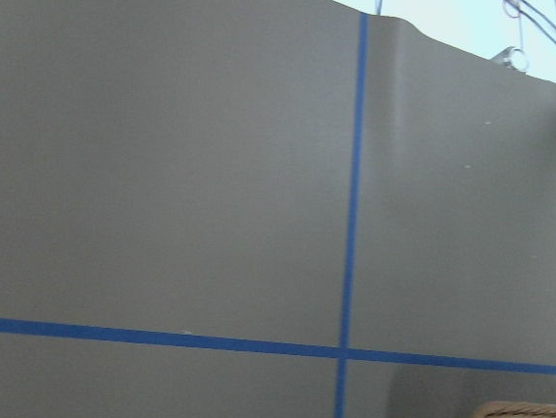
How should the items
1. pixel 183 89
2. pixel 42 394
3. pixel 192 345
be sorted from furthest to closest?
pixel 183 89
pixel 192 345
pixel 42 394

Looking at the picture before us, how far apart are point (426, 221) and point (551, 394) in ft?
0.899

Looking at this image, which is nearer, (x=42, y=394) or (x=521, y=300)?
(x=42, y=394)

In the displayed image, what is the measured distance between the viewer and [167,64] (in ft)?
1.461

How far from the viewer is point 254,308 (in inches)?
16.81

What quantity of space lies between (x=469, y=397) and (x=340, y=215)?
0.251 m

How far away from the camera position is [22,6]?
0.401 metres

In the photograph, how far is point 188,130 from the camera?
44.0cm

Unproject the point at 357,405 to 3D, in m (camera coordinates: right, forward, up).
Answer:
(0.078, 0.447, -0.194)

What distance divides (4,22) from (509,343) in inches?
24.86

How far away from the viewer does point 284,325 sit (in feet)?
1.430

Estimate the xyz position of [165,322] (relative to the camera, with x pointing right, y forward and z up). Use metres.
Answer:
(-0.097, 0.391, -0.097)

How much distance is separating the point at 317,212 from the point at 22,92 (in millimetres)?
293

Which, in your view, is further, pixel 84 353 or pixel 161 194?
pixel 161 194

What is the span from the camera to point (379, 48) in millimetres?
561

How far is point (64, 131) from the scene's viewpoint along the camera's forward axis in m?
0.392

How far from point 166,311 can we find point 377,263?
0.757ft

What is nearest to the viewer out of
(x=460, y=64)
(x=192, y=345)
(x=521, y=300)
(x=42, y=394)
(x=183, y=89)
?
(x=42, y=394)

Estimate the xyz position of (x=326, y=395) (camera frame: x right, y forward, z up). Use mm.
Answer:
(46, 436, -179)

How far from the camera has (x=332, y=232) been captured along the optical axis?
482mm

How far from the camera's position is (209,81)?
46.0 cm

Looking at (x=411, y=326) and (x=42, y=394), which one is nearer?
(x=42, y=394)

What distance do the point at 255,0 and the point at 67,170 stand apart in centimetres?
27.8
